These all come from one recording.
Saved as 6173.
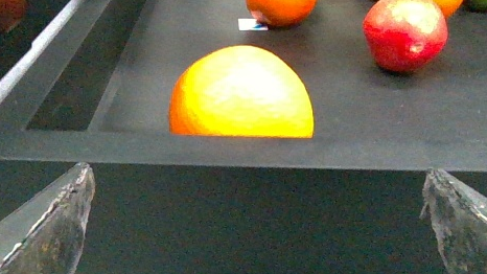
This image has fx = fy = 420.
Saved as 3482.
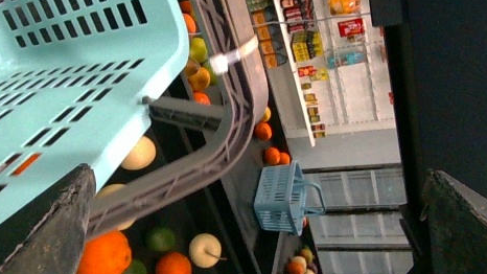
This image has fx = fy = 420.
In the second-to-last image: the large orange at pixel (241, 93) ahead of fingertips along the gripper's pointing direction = 11.7 cm.
